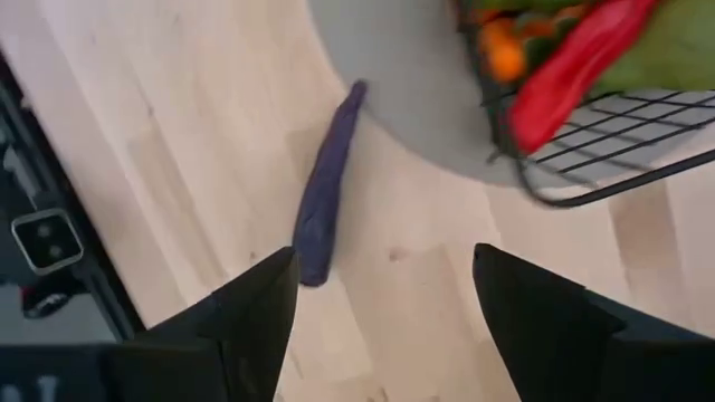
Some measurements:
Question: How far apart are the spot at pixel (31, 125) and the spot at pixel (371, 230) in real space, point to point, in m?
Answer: 0.299 m.

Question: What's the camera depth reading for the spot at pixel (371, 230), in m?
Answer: 0.310 m.

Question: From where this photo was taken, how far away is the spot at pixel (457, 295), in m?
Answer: 0.320 m.

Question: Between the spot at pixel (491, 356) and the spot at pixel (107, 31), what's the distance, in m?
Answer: 0.424 m.

